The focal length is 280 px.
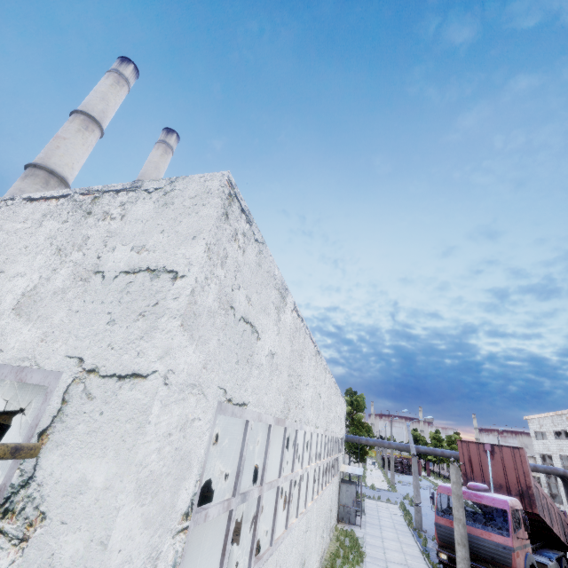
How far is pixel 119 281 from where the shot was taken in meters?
3.38

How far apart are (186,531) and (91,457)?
55.7 inches

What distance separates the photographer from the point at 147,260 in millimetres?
3434

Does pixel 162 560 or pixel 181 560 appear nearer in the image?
pixel 162 560

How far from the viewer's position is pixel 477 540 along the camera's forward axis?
449 inches

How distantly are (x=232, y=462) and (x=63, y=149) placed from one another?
27.2 metres

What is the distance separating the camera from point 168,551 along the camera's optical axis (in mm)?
2738

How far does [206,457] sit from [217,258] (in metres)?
2.43

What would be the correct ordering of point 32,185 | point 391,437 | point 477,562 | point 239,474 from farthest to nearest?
1. point 391,437
2. point 32,185
3. point 477,562
4. point 239,474

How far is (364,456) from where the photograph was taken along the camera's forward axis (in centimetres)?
2903

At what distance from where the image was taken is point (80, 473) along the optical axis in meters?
2.41

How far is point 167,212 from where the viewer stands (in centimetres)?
378

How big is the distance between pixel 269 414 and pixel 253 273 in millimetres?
2844

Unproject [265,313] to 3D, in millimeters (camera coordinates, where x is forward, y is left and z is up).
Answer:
(5301, 340, -555)

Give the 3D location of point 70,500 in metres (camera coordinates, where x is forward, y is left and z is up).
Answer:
(2.32, 1.75, -1.77)

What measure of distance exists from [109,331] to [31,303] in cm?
144

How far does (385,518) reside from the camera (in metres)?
22.0

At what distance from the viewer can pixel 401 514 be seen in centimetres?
2392

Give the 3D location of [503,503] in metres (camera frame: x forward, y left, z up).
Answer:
(11.67, -9.03, -9.03)

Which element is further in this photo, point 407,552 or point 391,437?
point 391,437

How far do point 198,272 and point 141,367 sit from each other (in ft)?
3.65

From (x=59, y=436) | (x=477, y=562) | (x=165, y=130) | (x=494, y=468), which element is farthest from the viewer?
(x=165, y=130)

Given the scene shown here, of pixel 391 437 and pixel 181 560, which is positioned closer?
pixel 181 560
